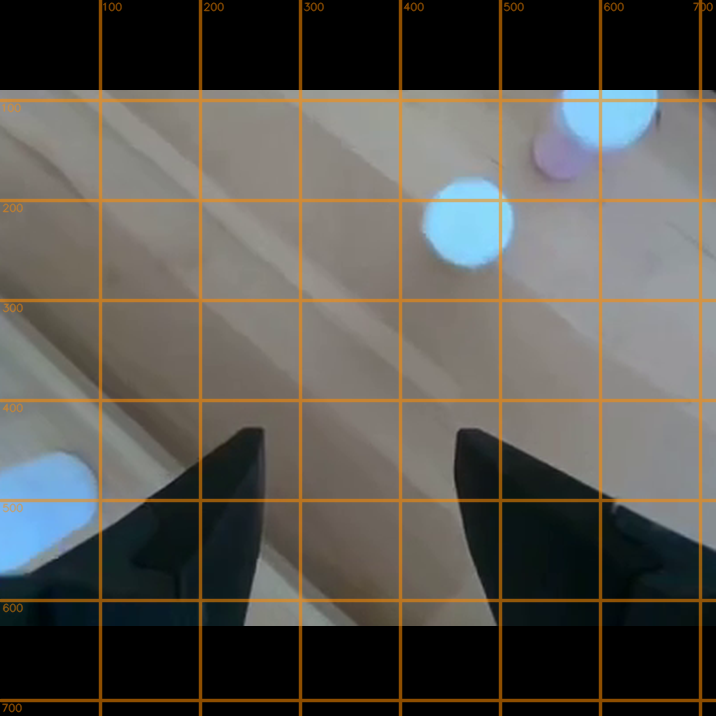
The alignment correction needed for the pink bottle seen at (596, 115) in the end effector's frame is 7.4 cm to the right and 6.1 cm up.
